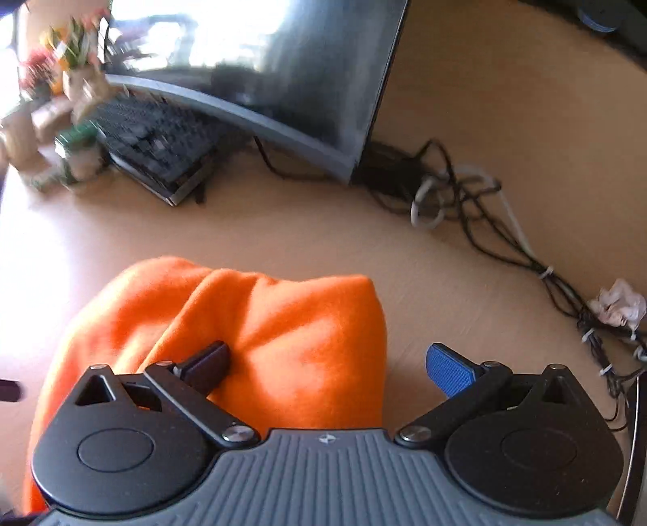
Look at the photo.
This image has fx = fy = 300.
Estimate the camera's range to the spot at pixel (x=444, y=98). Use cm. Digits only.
26.6
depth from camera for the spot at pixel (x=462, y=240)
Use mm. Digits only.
306
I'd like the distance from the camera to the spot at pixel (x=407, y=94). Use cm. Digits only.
29.0
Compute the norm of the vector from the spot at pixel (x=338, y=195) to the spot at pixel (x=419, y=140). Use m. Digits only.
0.113
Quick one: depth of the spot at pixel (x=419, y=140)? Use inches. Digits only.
12.1
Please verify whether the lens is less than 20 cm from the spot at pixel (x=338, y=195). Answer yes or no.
No
